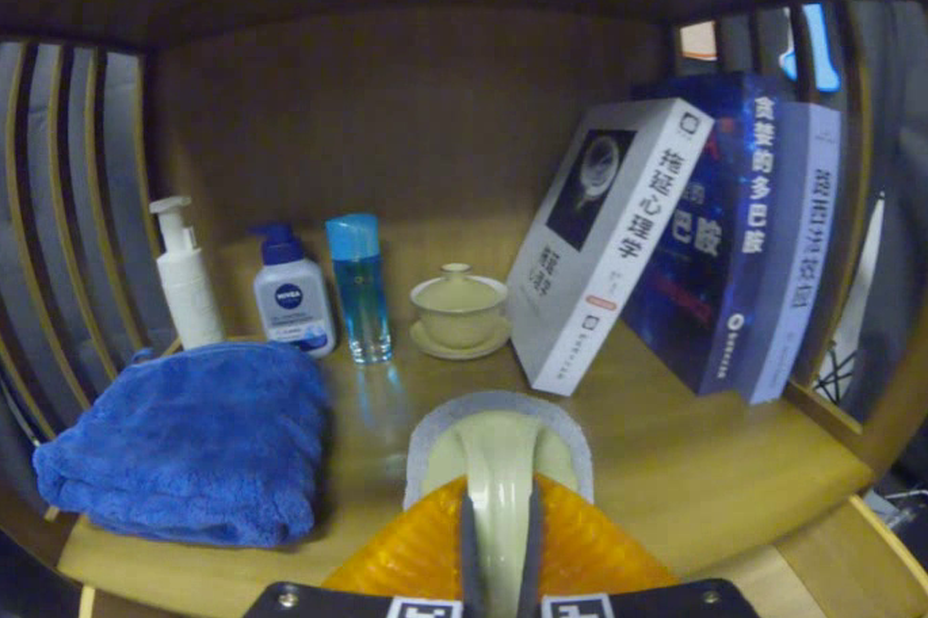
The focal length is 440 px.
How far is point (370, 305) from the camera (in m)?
0.356
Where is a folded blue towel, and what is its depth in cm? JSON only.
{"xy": [197, 439], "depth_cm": 18.2}
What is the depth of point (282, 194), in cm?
36.9
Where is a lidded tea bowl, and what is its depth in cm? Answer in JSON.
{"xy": [458, 308], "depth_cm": 34.5}
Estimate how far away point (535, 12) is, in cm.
33.5
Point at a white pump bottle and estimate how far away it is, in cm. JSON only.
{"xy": [184, 275], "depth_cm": 30.1}
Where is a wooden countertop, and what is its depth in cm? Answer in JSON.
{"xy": [711, 457], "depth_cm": 25.1}
